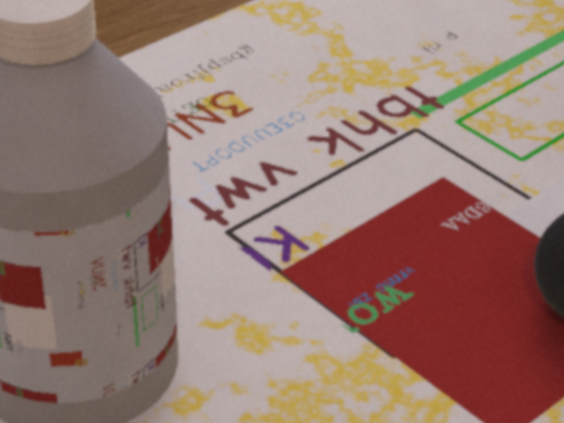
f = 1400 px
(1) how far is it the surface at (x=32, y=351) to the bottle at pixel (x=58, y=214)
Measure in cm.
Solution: about 5.3 centimeters
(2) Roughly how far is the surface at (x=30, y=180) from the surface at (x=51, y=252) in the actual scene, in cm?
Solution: about 2.4 centimeters
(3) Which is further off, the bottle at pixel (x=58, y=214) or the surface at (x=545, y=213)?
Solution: the surface at (x=545, y=213)
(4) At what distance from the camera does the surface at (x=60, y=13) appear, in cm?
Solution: about 37.4 centimeters
